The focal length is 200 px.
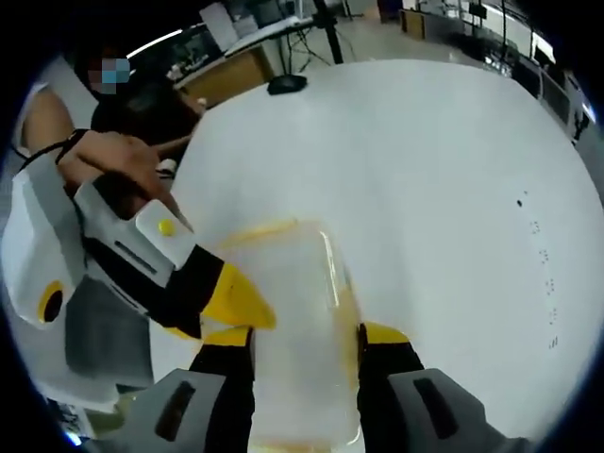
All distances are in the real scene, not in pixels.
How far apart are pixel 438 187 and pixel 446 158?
0.058 meters

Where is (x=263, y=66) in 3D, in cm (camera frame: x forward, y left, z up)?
(134.5, 37.9, 152.7)

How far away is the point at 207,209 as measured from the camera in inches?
11.16

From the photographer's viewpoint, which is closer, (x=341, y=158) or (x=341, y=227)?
(x=341, y=227)

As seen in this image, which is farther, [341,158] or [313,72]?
[313,72]

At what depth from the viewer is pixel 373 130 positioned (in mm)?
256

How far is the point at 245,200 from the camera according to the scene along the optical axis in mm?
266

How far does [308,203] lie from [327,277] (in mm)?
91

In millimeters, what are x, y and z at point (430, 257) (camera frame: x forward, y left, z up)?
(170, -125, -25)

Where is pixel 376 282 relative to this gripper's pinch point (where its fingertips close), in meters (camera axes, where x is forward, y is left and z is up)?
(0.050, -0.056, 0.007)

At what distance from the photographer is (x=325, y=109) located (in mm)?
308

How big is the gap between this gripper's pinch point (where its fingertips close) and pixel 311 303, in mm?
62

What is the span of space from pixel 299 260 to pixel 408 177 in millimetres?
161

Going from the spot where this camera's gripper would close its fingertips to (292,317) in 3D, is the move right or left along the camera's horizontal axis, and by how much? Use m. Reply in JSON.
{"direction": "left", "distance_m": 0.024}

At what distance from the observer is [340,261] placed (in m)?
0.196

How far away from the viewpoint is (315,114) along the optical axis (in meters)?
0.307

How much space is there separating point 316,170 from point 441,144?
187 mm

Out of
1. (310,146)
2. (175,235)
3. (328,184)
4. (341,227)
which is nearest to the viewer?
(175,235)

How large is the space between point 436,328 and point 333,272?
120 millimetres

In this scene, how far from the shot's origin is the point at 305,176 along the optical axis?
0.827 feet

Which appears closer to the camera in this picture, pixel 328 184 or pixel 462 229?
pixel 462 229

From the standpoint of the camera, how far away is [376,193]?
21.5cm

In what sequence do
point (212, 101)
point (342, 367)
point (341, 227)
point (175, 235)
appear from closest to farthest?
point (175, 235), point (342, 367), point (341, 227), point (212, 101)

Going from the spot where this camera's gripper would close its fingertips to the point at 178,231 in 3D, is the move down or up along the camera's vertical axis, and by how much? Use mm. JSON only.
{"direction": "up", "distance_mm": 55}

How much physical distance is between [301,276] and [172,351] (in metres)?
0.229

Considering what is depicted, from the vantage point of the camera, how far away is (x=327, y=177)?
24.1 centimetres

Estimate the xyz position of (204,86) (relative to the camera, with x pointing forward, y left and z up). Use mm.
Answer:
(1299, 924, 1340)
